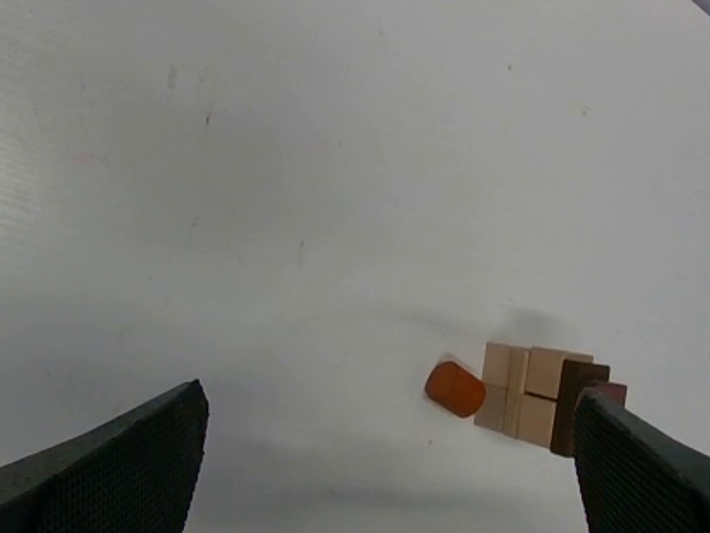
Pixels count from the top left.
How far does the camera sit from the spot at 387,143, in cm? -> Around 43.8 cm.
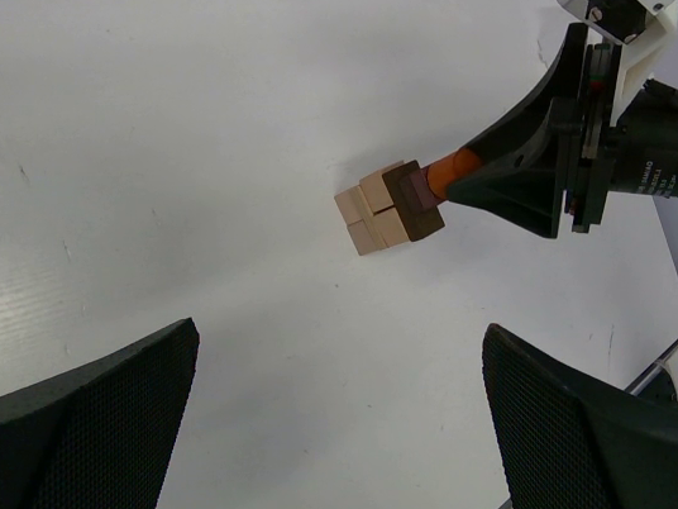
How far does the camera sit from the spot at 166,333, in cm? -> Around 13.0 cm.
